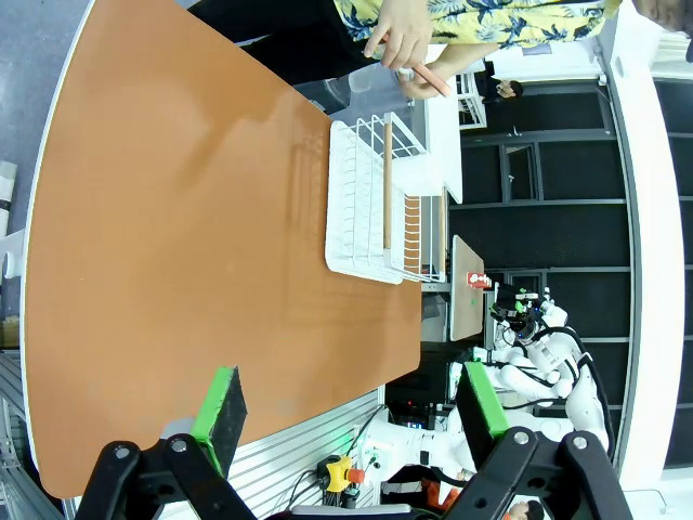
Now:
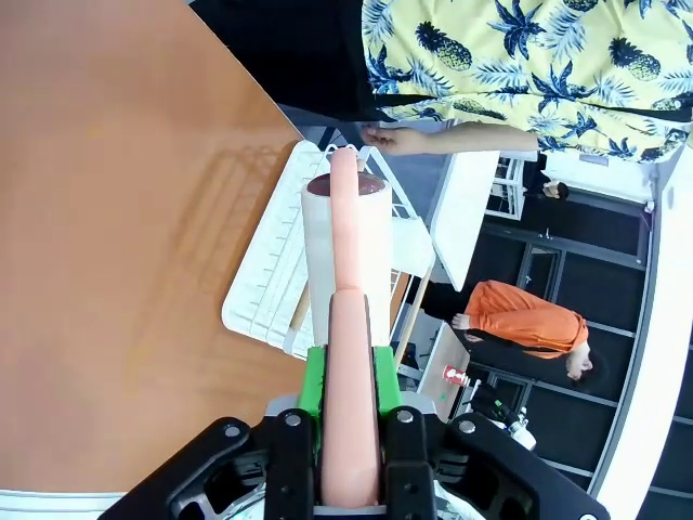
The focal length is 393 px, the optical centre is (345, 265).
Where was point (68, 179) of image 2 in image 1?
[220, 194]
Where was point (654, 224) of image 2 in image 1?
[612, 95]
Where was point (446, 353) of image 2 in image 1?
[464, 263]
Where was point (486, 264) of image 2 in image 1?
[470, 175]
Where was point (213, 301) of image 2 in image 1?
[318, 254]
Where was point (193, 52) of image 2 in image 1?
[256, 82]
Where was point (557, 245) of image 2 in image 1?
[527, 139]
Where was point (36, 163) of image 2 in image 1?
[197, 189]
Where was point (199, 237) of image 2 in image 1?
[299, 211]
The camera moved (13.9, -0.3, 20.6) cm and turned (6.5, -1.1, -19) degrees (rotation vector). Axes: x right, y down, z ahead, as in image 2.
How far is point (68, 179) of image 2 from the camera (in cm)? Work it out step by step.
In image 1: (220, 194)
Lens distortion: too large to triangulate
Estimated depth ≈ 30.6 cm
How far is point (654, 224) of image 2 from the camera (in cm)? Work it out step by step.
In image 1: (612, 95)
Lens distortion: too large to triangulate
Estimated depth ≈ 397.7 cm
